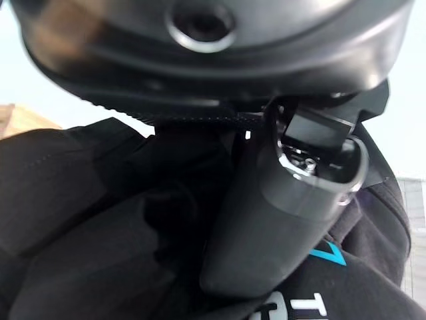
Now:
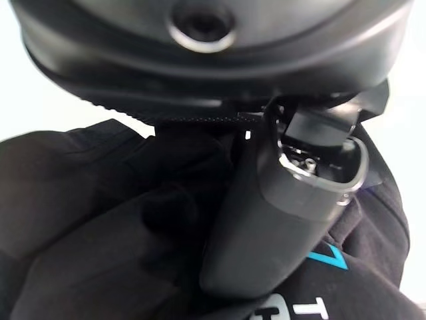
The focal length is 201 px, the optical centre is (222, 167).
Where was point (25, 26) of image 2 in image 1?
on the gripper
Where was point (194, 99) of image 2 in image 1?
on the gripper
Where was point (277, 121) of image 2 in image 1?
on the gripper
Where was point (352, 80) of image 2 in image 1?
on the gripper
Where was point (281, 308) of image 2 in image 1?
moved
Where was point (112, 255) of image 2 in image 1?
moved
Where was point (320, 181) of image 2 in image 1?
on the gripper
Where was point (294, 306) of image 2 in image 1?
moved
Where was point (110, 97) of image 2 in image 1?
on the gripper
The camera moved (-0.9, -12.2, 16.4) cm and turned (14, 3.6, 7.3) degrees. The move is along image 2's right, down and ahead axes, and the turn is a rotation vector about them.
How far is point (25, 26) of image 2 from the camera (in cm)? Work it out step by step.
Same point in image 1: it moves with the camera, so can't triangulate
Depth by eye ≈ 4.6 cm
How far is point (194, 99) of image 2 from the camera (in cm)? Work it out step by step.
Same point in image 1: it moves with the camera, so can't triangulate
Depth by eye ≈ 6.2 cm
